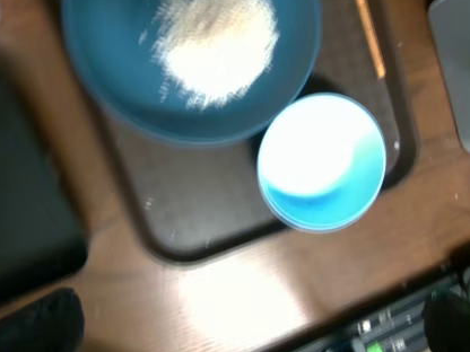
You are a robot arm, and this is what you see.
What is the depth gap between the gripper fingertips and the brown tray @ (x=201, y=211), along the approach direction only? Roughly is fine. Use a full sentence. Ignoring sideways offset, the brown tray @ (x=201, y=211) is ahead of the fingertips along the gripper's pointing direction by 0.24 m.
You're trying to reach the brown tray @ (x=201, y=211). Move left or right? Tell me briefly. The brown tray @ (x=201, y=211) is positioned to the gripper's left.
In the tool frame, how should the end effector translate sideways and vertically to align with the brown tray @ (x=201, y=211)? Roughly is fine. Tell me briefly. You'd move 0.05 m left and 0.11 m down.
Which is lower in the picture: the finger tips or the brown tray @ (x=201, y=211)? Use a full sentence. In the picture, the finger tips appear lower than the brown tray @ (x=201, y=211).
